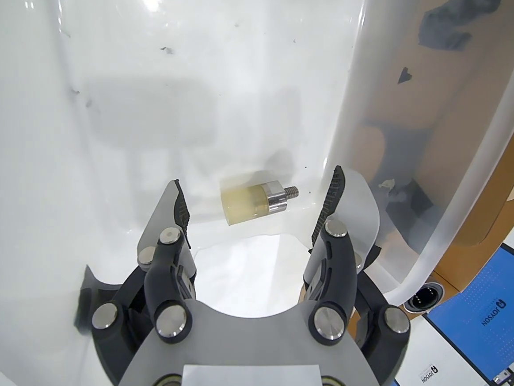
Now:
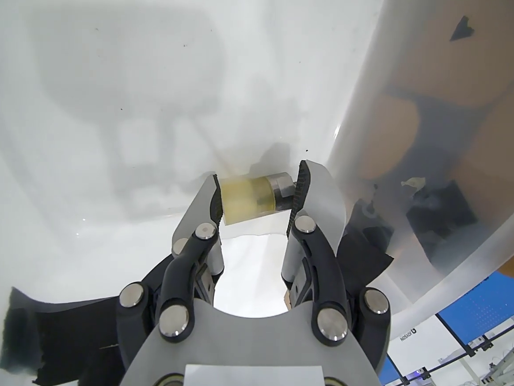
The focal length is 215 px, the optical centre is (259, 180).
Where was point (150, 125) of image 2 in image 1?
[191, 150]
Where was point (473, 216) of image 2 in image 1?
[430, 201]
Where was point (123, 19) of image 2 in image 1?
[182, 80]
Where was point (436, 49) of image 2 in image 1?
[388, 90]
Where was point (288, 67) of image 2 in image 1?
[289, 107]
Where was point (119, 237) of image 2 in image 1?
hidden
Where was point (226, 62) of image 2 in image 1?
[246, 105]
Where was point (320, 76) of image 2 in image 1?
[312, 112]
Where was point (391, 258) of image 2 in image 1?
[379, 248]
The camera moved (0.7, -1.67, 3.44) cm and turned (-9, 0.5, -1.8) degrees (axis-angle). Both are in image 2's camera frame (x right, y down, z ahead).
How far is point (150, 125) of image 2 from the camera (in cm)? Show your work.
In image 1: (191, 150)
Lens distortion: small
Corrected for the turn = (191, 150) rotated by (9, -0.5, 1.8) degrees = (188, 112)
Shift in x = 188 − 150 = 38 px
Pixels from centre = 188 − 259 = -71 px
Depth = (focal length × move right − pixels from centre × move ahead) / shift = (215 × 0.7 − (-71) × 3.44) / 38 = (150.5 − (-244.24)) / 38 = 394.74 / 38 = 10.4 cm
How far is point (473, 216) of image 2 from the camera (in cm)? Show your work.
In image 1: (430, 201)
Lens distortion: too large to triangulate
Estimated depth ≈ 7.8 cm
